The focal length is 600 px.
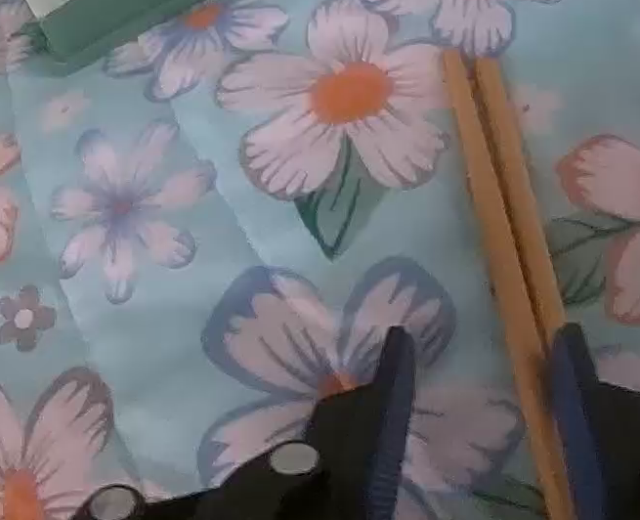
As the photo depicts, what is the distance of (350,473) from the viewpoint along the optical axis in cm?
8.1

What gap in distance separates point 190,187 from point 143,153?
0.065 ft

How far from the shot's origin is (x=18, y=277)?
14.9 cm

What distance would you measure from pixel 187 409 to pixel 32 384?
0.04 meters

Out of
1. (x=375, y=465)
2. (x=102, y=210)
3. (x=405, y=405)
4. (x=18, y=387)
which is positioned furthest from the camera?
(x=102, y=210)

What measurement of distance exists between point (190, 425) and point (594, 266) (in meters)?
0.10

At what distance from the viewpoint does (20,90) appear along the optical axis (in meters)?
0.18

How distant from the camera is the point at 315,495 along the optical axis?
3.12 inches

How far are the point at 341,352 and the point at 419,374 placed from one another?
1.7cm

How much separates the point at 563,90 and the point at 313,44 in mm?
71

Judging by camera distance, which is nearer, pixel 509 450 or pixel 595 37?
pixel 509 450

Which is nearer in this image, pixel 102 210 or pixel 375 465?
pixel 375 465

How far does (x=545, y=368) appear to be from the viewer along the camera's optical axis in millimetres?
117

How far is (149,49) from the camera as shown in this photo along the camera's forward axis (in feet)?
0.58

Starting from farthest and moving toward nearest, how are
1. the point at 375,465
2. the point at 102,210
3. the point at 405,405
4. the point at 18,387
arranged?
1. the point at 102,210
2. the point at 18,387
3. the point at 405,405
4. the point at 375,465

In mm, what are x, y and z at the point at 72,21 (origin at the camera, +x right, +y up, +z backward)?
(-85, 74, -176)

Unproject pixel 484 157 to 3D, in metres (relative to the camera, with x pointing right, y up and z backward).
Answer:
(0.039, 0.024, -0.139)

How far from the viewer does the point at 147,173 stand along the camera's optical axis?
15.6cm

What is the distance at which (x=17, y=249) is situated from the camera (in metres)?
0.15

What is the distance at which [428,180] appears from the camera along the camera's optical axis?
0.469 ft

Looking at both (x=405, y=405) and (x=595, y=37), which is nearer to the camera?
(x=405, y=405)

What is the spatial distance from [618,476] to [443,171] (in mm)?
90

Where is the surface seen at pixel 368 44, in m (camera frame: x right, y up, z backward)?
(0.012, 0.059, -0.158)
